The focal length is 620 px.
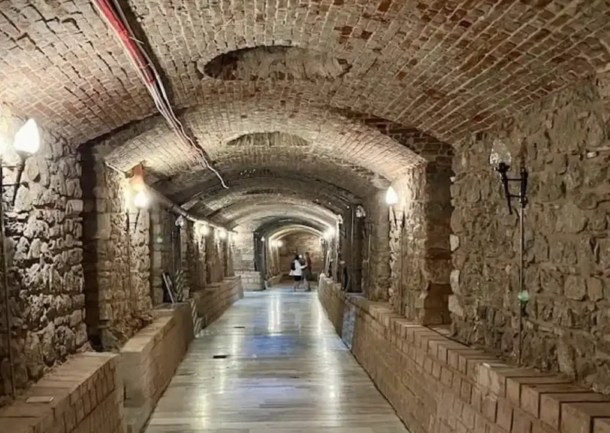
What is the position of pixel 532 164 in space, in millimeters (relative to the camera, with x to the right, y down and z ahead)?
(1325, -304, 3692)

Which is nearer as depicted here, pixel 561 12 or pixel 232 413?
pixel 561 12

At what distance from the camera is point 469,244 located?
15.7ft

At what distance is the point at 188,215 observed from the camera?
11081mm

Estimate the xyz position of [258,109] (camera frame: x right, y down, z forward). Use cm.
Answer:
(-40, -92, 533)

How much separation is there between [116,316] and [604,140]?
13.4ft

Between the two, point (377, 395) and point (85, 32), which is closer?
point (85, 32)

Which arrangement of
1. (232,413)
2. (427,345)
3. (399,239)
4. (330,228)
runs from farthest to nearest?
(330,228)
(399,239)
(232,413)
(427,345)

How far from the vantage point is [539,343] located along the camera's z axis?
355 centimetres

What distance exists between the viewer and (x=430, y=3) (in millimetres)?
2747

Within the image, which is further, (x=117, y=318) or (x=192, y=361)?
(x=192, y=361)

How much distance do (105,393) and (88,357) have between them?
13.7 inches

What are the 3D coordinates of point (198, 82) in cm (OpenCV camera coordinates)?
(-73, -92, 424)

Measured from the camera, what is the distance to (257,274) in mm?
21838

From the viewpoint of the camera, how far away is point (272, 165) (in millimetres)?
8803

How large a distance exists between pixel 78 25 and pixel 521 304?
2.88 metres

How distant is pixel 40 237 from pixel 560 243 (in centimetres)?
301

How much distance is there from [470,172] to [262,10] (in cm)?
242

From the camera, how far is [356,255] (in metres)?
10.4

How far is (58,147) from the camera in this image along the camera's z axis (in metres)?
4.28

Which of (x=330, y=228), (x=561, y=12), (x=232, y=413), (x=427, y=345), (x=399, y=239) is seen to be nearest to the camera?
(x=561, y=12)

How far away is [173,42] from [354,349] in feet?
20.9

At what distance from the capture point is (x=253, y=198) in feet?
43.7
